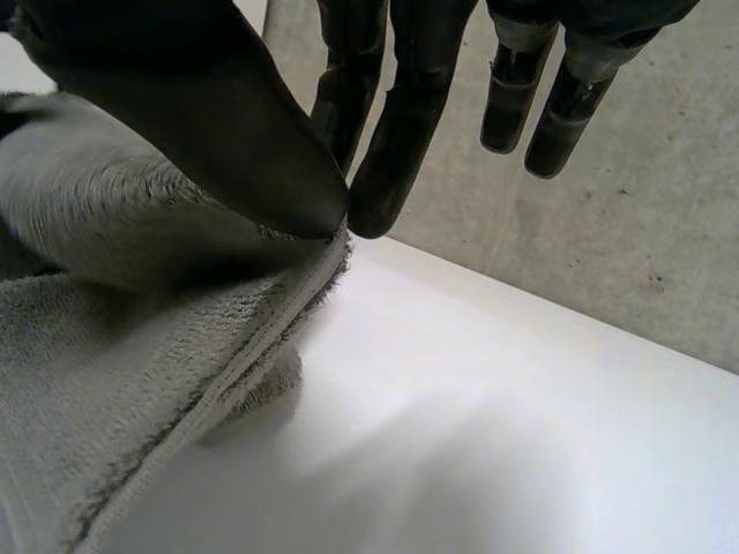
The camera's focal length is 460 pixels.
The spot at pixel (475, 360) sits 43 centimeters from the camera.
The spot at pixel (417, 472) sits 29 centimeters from the camera.
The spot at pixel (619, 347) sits 53 centimeters from the camera.
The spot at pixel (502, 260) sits 67 centimeters from the camera.
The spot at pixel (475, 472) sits 30 centimeters from the camera.
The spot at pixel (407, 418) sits 34 centimeters from the camera.
